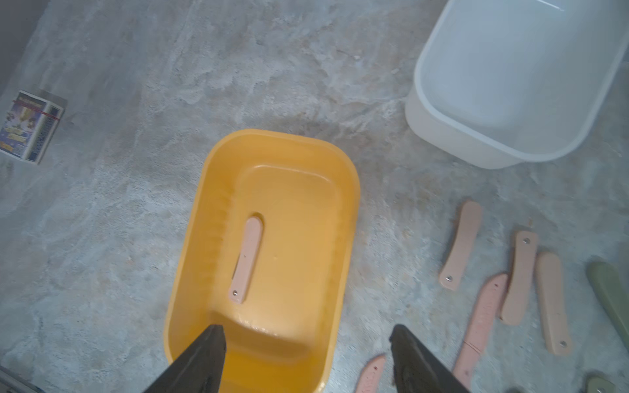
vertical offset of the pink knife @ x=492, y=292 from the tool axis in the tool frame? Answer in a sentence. Shift 107 mm down.
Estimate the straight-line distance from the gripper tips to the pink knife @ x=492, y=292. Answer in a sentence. That's about 267 mm.
